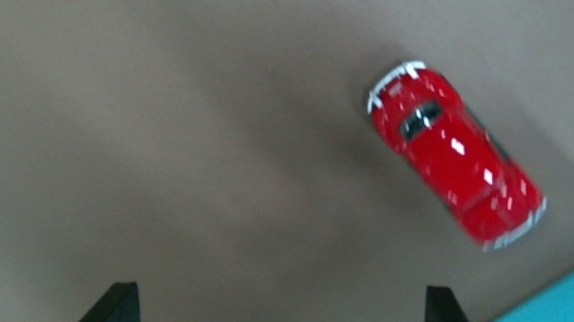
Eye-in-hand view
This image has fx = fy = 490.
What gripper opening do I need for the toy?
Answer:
4 cm.
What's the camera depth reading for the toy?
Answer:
24 cm.
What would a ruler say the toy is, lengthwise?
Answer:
11 cm.
